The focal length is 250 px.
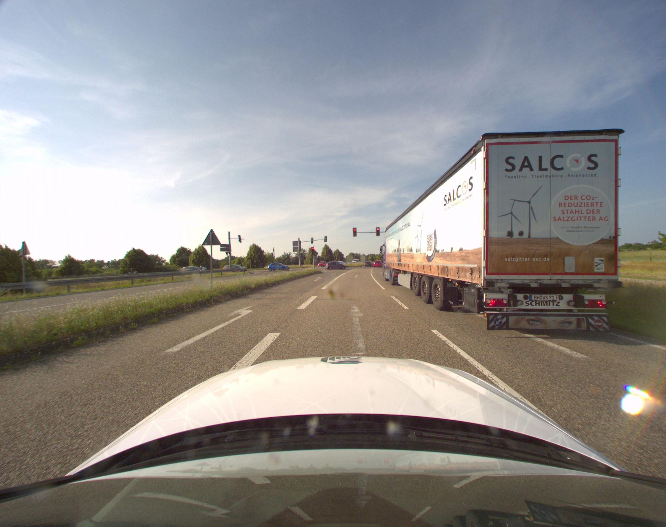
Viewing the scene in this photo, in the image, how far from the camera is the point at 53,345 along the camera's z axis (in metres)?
4.41

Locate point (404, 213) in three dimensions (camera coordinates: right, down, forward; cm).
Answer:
(324, -235, 1215)

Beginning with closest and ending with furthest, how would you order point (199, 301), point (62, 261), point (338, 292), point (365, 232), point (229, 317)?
point (229, 317), point (199, 301), point (338, 292), point (365, 232), point (62, 261)

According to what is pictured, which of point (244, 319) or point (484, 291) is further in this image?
point (244, 319)

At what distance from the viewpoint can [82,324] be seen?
5.19 m

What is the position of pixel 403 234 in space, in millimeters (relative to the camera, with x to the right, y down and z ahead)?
(3235, -1323, 12314)

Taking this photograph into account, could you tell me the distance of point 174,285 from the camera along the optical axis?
17.5m

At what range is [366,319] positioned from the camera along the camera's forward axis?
656 cm

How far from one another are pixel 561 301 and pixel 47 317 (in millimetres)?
10348

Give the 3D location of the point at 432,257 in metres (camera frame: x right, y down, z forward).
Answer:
(3.08, -0.13, 8.10)

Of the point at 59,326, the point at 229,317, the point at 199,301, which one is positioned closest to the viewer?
the point at 59,326

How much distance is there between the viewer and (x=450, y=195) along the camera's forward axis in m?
6.51

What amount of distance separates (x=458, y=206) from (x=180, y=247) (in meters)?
91.0

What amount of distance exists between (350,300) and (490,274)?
5.88 meters

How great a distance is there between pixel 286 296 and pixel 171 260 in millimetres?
81631

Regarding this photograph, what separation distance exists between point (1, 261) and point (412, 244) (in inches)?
1476

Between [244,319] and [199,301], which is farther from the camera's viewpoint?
[199,301]

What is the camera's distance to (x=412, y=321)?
6.19 meters

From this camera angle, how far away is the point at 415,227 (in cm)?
1006

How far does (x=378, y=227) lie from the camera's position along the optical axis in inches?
1540

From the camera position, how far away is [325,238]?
60191 millimetres

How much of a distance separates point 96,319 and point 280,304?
194 inches
